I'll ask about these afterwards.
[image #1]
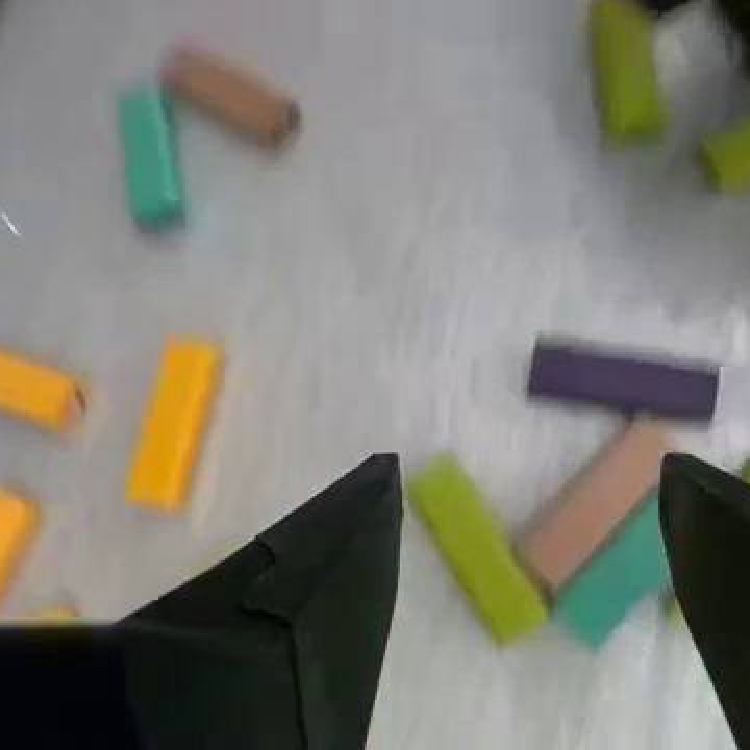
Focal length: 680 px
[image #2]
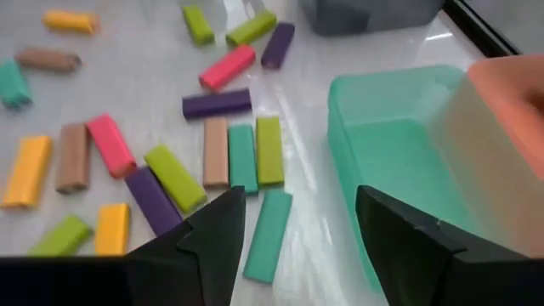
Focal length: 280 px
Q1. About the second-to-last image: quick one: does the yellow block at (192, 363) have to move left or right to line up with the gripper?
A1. right

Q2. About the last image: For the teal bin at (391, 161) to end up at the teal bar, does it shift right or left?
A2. left

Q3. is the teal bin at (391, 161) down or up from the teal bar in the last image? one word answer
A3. up

